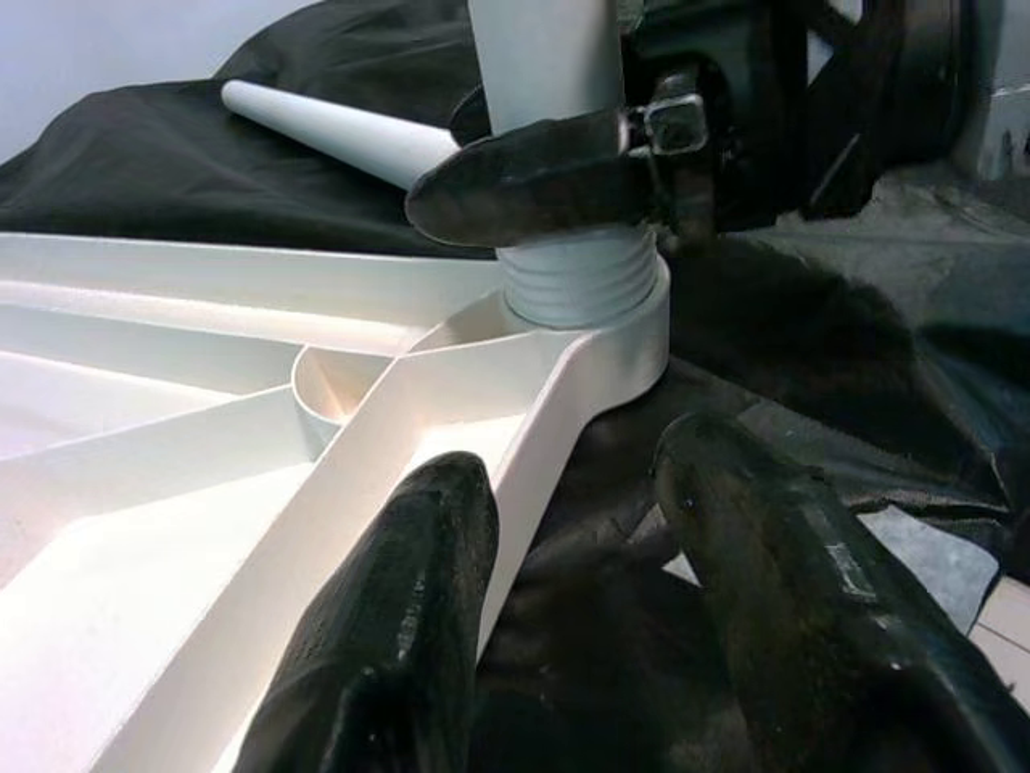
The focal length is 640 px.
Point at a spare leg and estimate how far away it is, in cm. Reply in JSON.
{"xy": [332, 131], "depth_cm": 35.1}
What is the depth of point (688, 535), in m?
0.093
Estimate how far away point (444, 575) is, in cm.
6.9
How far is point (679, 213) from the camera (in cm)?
14.5
